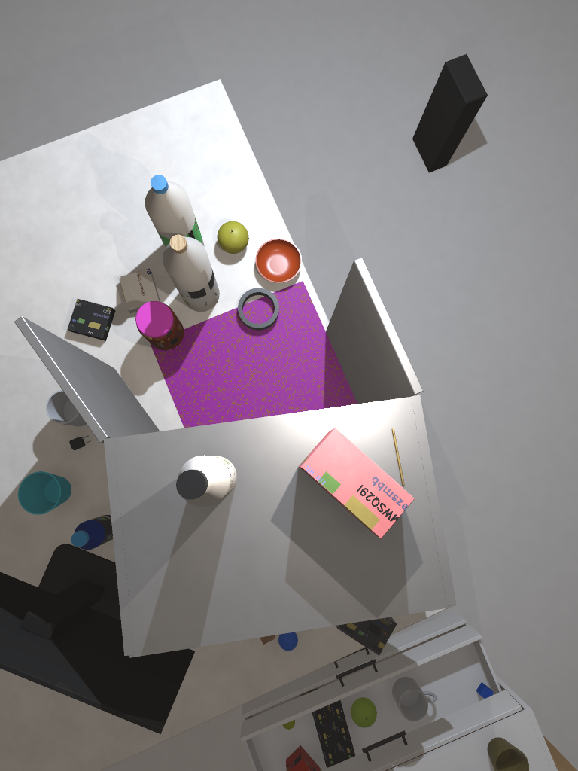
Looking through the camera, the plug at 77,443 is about 1.2 m away.
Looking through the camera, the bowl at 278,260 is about 1.3 m away.
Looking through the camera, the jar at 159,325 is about 1.1 m away.
